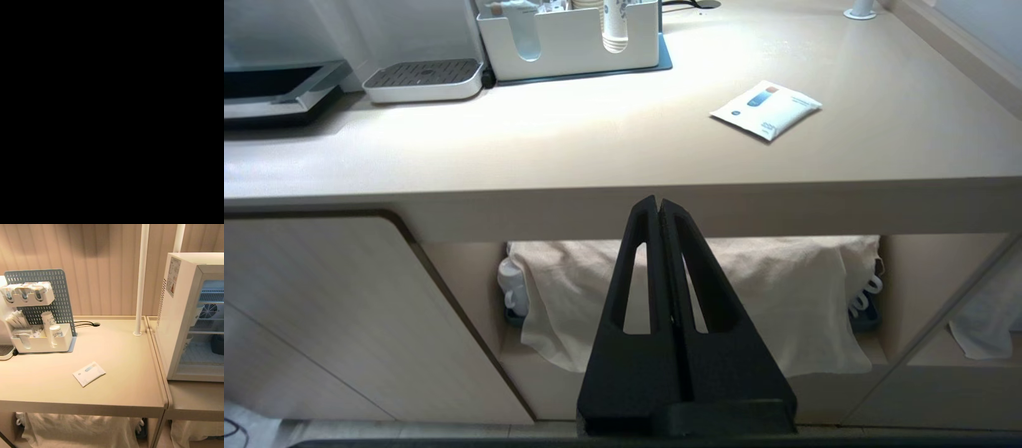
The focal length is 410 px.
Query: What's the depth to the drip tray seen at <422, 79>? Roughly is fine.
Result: approximately 664 mm
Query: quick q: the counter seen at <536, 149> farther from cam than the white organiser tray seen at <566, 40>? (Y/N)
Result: N
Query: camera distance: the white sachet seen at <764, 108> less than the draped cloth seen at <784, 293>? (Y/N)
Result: Y
